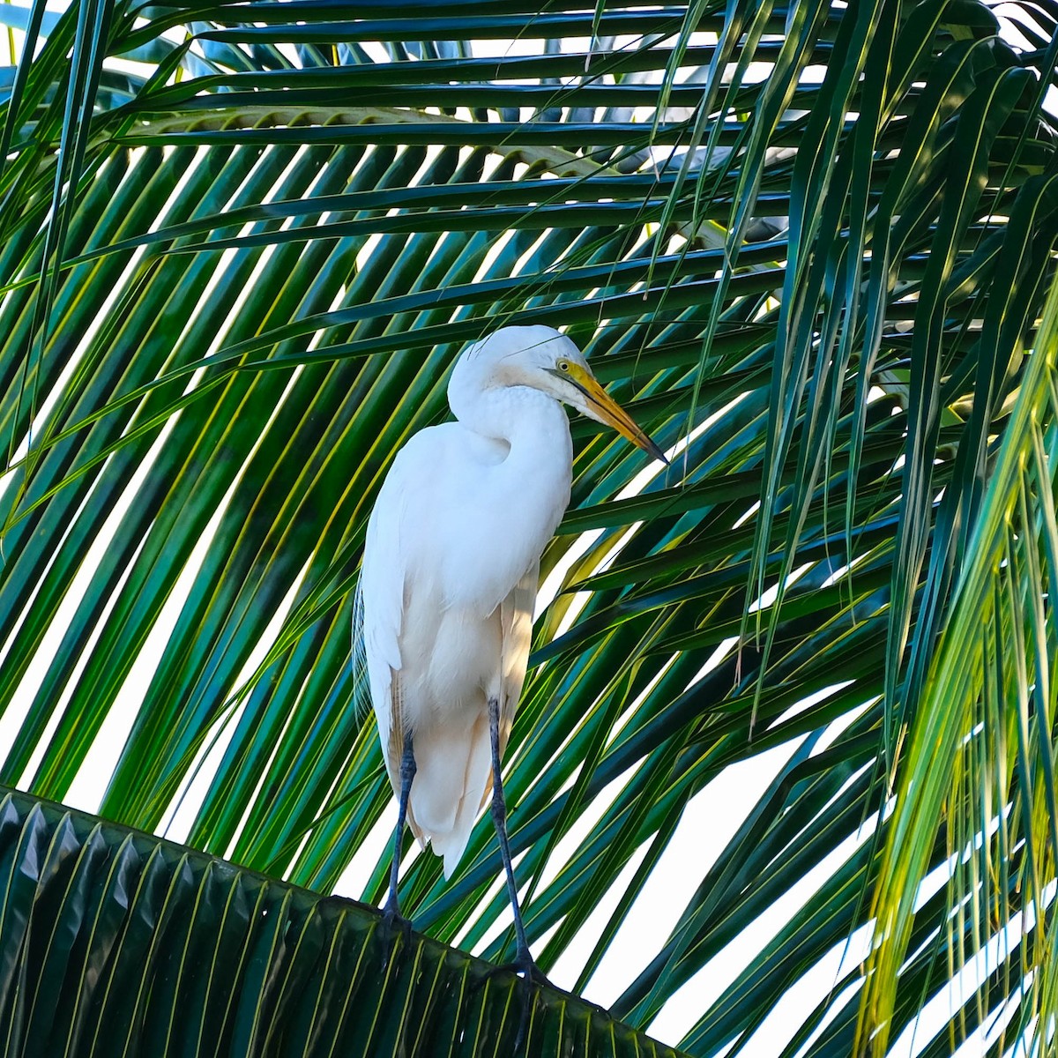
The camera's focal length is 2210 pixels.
Compared to the surface at (90, 896), how much farther from the lens is the surface at (155, 745)? Report lengths in m. Return JSON.
Answer: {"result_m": 0.24}
What's the depth to the great egret? Report lengths in m. Return JSON.
Answer: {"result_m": 1.81}
Could you figure out which of the surface at (984, 109) and the surface at (178, 755) is farther away? Return JSON.
Answer: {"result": "surface at (178, 755)"}
